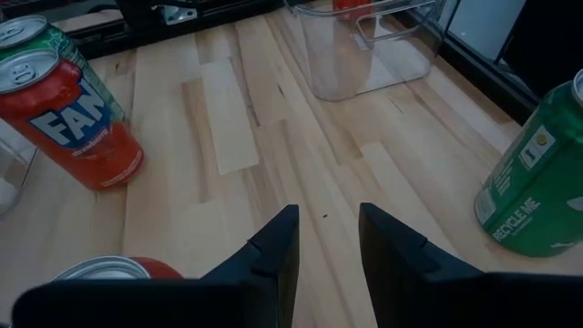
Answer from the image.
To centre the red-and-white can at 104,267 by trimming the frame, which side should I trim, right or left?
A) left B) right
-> B
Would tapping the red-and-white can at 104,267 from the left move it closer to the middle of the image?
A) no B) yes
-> B
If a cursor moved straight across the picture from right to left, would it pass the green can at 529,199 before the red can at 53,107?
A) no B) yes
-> B
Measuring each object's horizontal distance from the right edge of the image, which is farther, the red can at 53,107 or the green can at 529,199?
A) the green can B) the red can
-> B
